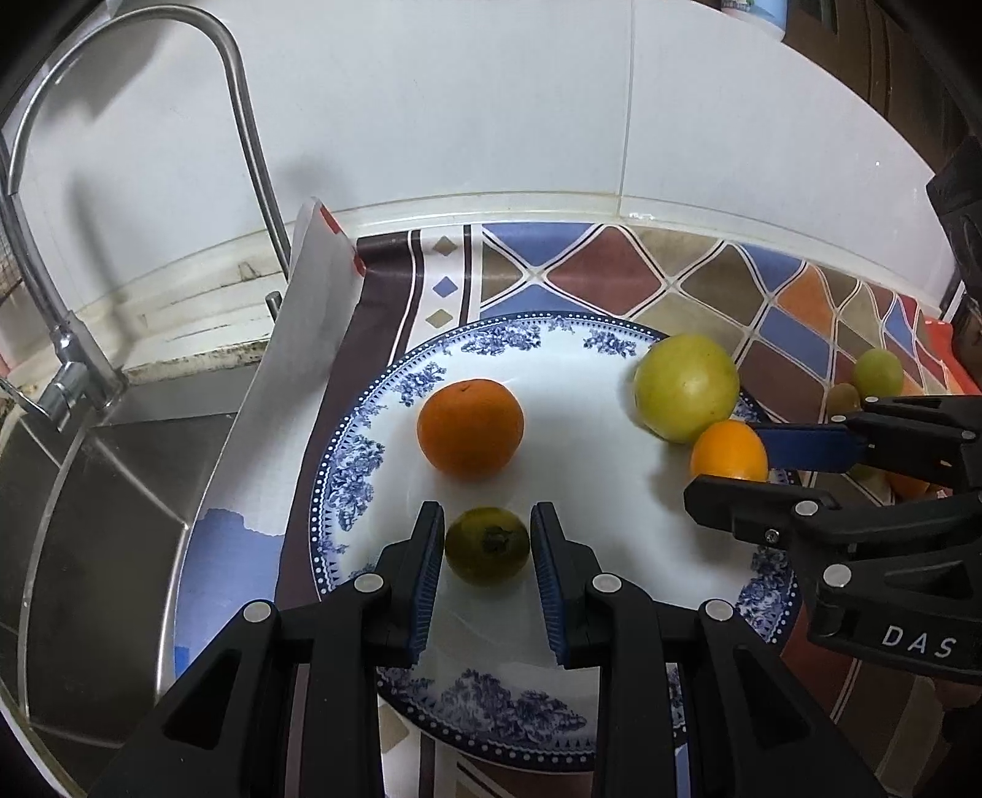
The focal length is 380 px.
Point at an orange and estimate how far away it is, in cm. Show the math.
Location: (472, 425)
Opposite edges: (433, 466), (508, 390)
Size in the image = √((508 - 433)² + (466 - 390)²) = 107 px
Physical size ≈ 4.1 cm
Distance from the camera = focal length · physical size / size in the image = 380 · 4.1 / 107 = 14.6 cm
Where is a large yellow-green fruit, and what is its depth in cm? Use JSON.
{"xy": [687, 383], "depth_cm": 14.0}
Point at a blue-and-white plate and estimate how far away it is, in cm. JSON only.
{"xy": [485, 688], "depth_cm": 9.9}
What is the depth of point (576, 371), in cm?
19.5
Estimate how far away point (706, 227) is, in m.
0.251
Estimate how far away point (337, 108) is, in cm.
17.9
